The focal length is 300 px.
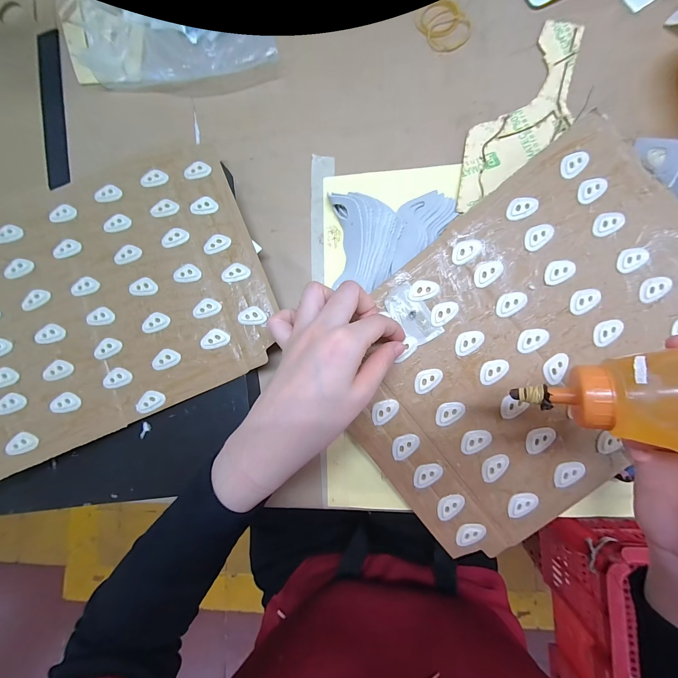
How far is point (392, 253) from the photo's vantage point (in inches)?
10.60

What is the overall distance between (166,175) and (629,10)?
45.7cm

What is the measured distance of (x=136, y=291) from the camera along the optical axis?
270 mm

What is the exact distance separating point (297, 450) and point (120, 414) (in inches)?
7.30

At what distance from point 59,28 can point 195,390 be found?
1.444 feet

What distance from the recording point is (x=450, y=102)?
0.29 m

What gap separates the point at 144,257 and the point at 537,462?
1.266 ft

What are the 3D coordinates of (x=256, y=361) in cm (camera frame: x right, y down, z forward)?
(-7.3, 2.0, 26.5)

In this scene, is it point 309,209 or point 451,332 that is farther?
point 309,209

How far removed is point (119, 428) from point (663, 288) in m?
0.46

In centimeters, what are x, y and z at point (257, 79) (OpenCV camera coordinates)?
(-8.5, -27.1, 31.3)

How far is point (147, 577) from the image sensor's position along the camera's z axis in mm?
238

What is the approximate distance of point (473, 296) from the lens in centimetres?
24.9

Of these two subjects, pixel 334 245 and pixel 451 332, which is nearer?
pixel 451 332

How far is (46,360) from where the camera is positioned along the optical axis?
0.861ft

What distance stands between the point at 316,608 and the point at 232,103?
0.52 metres

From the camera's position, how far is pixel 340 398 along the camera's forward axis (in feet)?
0.62

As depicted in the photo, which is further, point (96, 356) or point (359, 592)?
point (359, 592)

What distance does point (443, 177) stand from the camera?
282 millimetres

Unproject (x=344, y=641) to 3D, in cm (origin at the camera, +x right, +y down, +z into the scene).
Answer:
(0.5, 25.6, 25.3)

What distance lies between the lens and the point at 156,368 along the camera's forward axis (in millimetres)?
264
